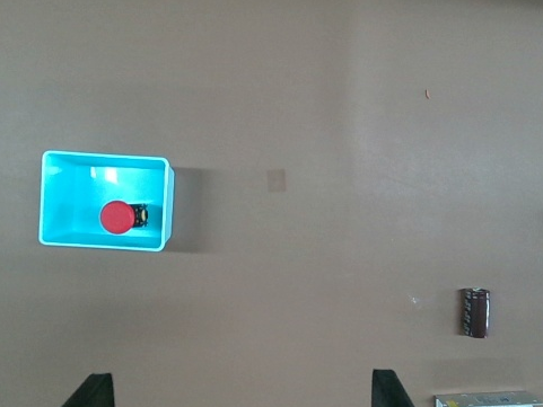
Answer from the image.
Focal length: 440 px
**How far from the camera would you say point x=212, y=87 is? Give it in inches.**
approximately 22.6 in

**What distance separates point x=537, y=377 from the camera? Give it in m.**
approximately 0.587 m

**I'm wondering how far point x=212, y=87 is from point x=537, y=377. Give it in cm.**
approximately 59.0 cm

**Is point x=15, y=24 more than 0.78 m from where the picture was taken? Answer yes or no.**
no

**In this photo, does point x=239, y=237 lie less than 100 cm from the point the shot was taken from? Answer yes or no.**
yes

